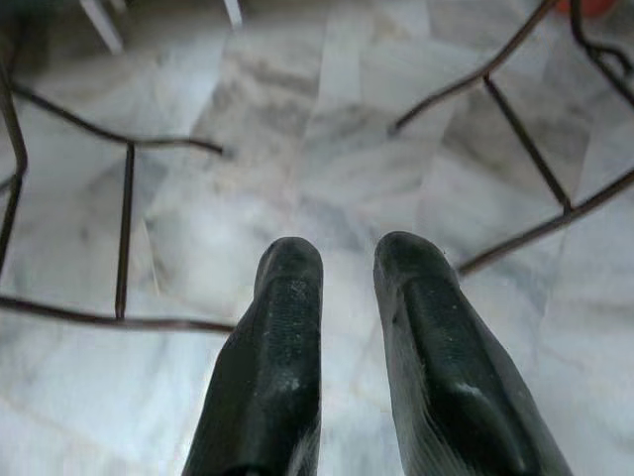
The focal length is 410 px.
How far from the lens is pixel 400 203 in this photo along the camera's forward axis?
2.976 ft

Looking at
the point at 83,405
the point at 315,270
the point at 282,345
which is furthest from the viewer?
the point at 83,405

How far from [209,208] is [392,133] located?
19.18 inches

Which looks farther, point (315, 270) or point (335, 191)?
point (335, 191)

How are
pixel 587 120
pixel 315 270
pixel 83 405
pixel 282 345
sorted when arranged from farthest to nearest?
pixel 587 120, pixel 83 405, pixel 315 270, pixel 282 345

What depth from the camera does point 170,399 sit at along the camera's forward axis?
769mm

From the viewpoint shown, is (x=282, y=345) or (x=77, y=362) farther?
(x=77, y=362)

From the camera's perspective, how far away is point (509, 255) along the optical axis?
0.83 m

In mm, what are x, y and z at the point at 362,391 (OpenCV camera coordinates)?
(75, 273, 738)

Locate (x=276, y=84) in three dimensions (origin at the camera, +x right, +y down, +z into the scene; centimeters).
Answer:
(-12.7, -45.0, 115.3)

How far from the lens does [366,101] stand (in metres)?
1.08

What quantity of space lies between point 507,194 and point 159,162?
852 mm

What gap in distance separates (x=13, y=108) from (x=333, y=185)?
2.082ft

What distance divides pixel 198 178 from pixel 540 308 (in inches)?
32.15

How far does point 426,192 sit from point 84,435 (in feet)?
2.78

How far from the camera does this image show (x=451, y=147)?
966 millimetres

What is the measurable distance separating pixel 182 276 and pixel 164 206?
200 mm

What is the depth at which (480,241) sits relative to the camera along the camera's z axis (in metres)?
0.85

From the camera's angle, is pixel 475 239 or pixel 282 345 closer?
pixel 282 345

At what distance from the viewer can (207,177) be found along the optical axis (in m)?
1.00

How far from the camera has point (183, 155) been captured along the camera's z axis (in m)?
1.05

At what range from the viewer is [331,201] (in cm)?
93.0

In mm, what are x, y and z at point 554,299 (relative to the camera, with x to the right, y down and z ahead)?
(454, 113, 783)
